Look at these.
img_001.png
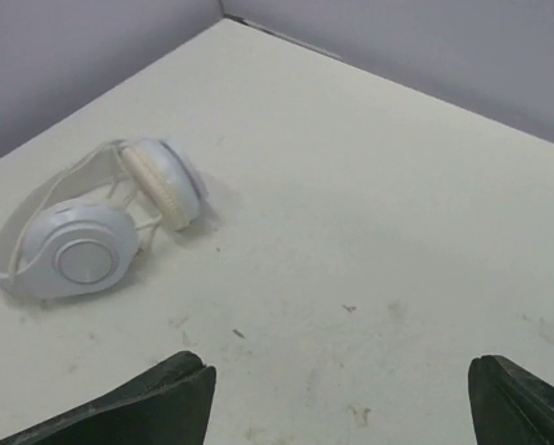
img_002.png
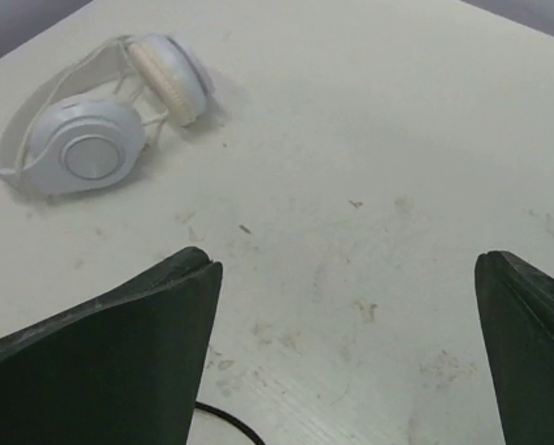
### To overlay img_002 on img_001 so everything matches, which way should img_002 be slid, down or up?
Down

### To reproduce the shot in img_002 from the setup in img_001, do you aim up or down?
Down

